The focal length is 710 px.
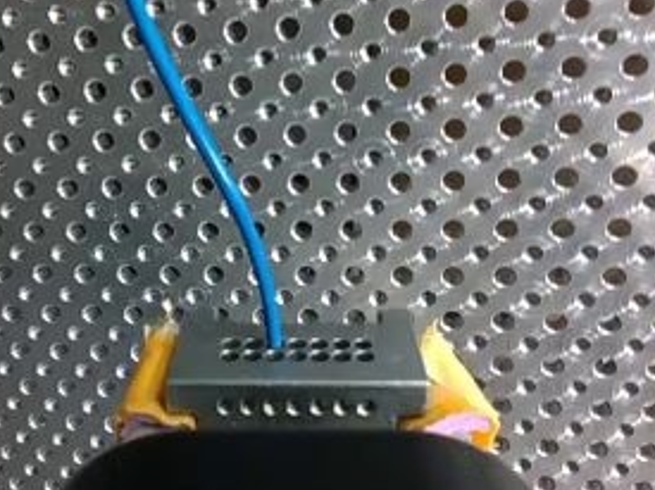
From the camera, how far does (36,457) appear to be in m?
0.36

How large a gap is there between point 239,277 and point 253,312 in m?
0.02

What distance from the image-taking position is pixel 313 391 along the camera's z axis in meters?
0.11

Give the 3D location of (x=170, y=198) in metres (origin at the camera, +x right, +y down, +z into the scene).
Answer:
(-0.066, -0.019, 0.296)

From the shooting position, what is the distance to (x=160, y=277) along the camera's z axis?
0.31 m

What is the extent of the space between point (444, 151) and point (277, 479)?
0.21 m

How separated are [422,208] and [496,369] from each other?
0.08 meters

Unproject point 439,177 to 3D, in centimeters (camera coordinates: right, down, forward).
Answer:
(4.3, -2.6, 27.8)

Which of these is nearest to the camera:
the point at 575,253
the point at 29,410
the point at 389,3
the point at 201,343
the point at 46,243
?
the point at 201,343

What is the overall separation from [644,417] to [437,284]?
10.3cm

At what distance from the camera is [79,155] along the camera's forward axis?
0.29 metres

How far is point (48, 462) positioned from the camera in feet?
1.17

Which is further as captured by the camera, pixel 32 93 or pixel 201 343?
pixel 32 93

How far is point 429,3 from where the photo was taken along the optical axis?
0.26 metres

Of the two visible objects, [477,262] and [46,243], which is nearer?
[477,262]

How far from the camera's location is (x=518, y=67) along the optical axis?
0.861 ft

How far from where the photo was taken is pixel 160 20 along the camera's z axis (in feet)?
0.89

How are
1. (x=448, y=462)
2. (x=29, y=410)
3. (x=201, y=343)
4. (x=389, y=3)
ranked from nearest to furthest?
(x=448, y=462) → (x=201, y=343) → (x=389, y=3) → (x=29, y=410)

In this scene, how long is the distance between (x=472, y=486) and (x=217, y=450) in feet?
0.09

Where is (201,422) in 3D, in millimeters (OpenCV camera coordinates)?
(-19, 27, 109)

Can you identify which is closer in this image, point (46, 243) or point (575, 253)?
point (575, 253)

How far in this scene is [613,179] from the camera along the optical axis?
27.3 cm

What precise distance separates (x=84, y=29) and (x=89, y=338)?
13.8 cm
